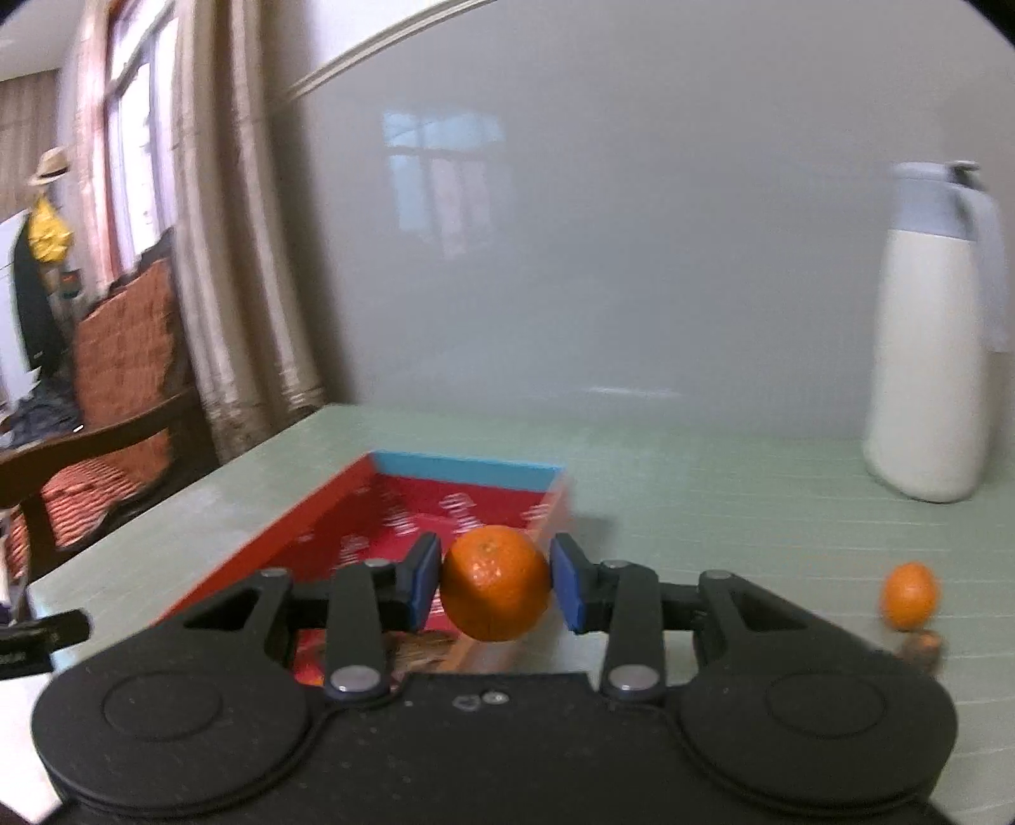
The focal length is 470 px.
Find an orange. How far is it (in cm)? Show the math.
Position in the image: (495, 577)
Edge pixels: (495, 525), (495, 641)
Size in the image = 641 - 525 = 116 px
Physical size ~ 3.1 cm
Depth = focal length * physical size / size in the image = 470 * 3.1 / 116 = 12.6 cm
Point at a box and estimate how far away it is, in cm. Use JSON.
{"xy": [375, 508], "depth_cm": 37.2}
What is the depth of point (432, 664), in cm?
20.7
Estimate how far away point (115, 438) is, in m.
0.586
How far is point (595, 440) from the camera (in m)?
0.466
